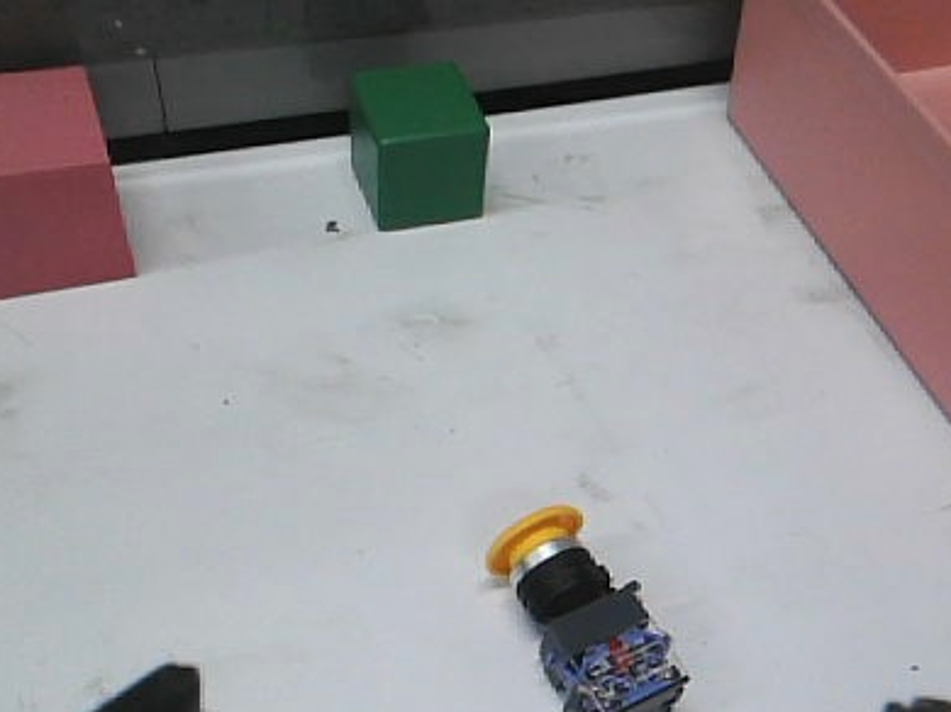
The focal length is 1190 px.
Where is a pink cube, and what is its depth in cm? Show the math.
Pixel: (20, 157)
Edge pixels: (0, 73), (51, 289)
Apparent span = √((51 - 0)² + (289 - 73)²) = 222 px
Physical span ≈ 8.2 cm
Depth = focal length · physical span / apparent span = 1190 · 8.2 / 222 = 44.0 cm
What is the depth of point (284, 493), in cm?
43.8
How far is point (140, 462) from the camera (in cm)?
43.8
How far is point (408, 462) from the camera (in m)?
0.454
